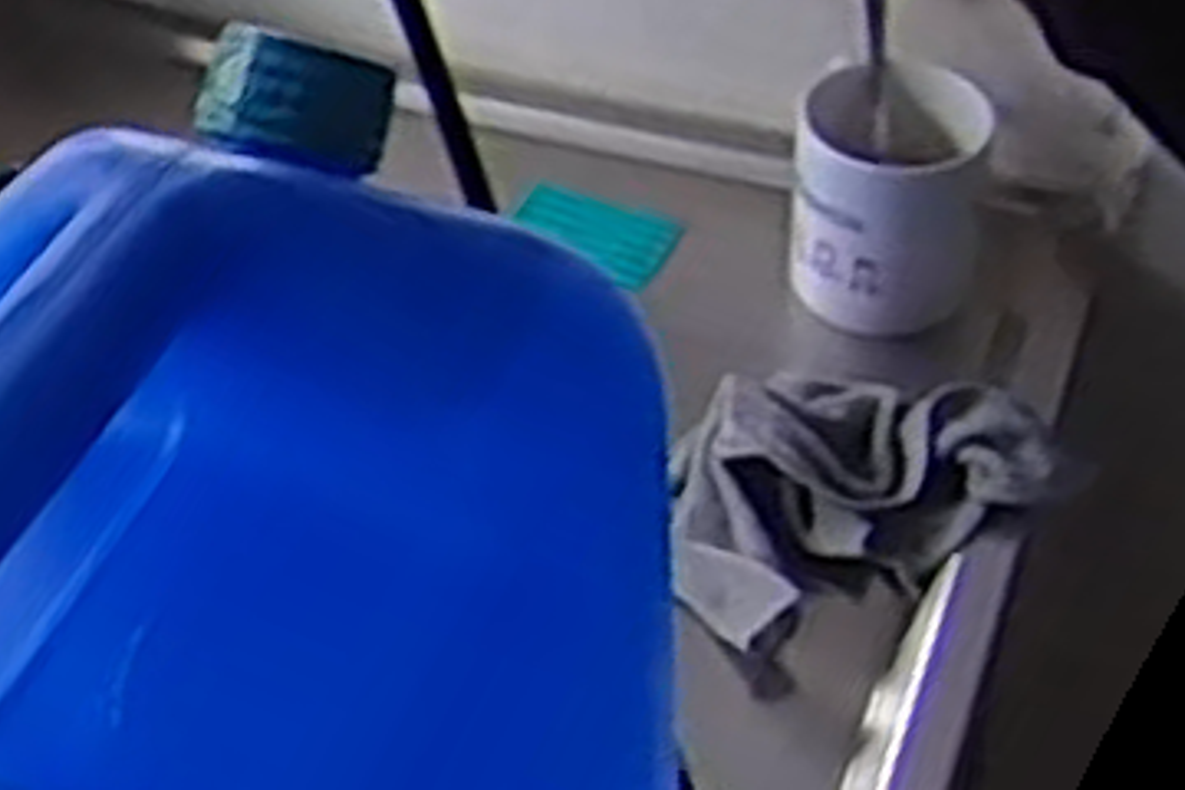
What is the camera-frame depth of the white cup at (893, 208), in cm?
93.7
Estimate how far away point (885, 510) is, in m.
0.824
